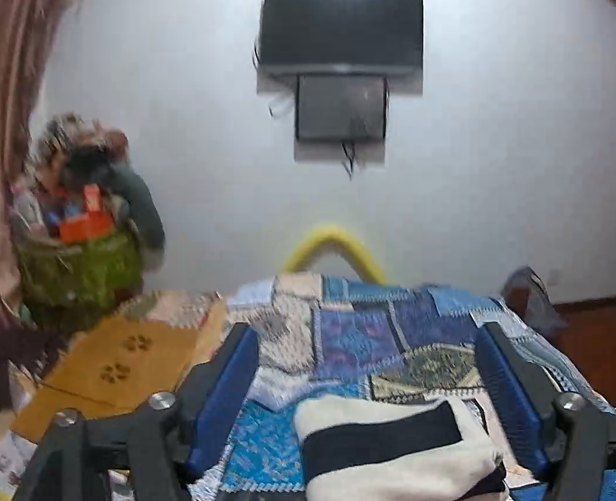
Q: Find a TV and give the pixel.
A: 343,26
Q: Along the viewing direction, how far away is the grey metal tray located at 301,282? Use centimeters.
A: no grey metal tray visible
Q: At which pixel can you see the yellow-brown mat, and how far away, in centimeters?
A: 125,368, 75 cm
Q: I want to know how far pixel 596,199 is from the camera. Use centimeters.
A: 158 cm
